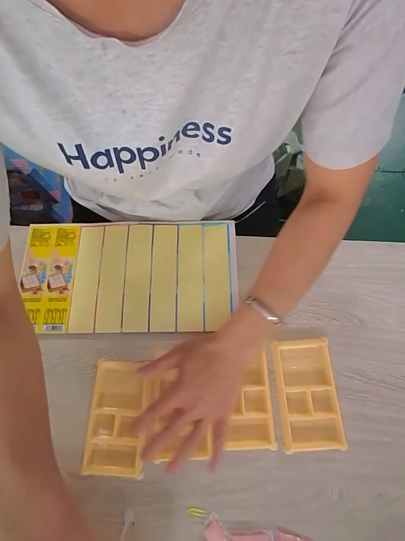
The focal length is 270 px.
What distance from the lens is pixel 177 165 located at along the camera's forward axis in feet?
0.893

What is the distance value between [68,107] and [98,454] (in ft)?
1.252

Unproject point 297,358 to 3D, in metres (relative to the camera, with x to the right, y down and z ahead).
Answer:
(0.131, 0.121, 0.367)

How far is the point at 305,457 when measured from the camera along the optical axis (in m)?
0.345

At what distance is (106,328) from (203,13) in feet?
1.175

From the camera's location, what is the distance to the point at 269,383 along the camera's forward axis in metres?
0.368

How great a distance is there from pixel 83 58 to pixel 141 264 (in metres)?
0.272

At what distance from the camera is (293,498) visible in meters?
0.332

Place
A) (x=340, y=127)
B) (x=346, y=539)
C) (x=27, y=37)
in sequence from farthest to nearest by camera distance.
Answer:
(x=346, y=539) → (x=340, y=127) → (x=27, y=37)

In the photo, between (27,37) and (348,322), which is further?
(348,322)

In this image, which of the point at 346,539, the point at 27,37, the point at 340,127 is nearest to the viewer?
the point at 27,37

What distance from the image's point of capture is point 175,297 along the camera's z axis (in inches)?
15.59

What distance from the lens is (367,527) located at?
324 mm

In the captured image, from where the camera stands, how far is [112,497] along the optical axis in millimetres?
334

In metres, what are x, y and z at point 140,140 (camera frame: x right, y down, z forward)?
(-0.051, -0.107, 0.221)

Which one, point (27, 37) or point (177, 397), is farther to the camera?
point (177, 397)

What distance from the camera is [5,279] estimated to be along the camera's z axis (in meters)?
0.276

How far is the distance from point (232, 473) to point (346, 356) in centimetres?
21.6

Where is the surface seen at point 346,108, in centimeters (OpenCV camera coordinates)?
(11.5, -12.9, 21.4)

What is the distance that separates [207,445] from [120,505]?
15.2cm

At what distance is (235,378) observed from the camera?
30.0 centimetres

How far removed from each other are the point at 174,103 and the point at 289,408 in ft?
1.207

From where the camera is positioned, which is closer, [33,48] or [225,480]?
[33,48]
